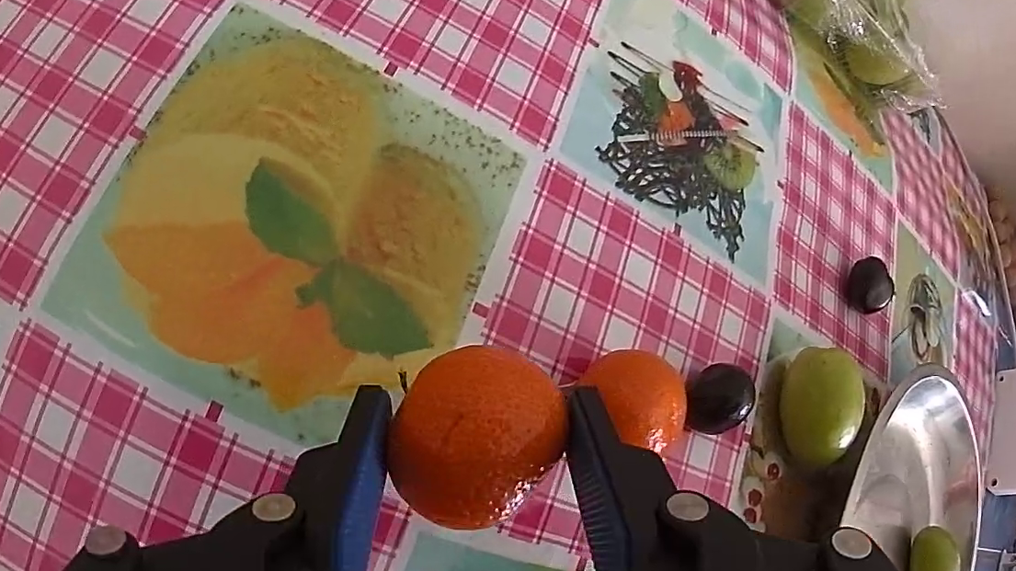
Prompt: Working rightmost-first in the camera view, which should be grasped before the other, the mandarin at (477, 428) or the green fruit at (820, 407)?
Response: the green fruit

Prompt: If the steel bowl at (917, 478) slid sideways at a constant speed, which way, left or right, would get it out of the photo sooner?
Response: right

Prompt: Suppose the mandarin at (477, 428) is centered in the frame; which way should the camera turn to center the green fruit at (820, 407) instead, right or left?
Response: right

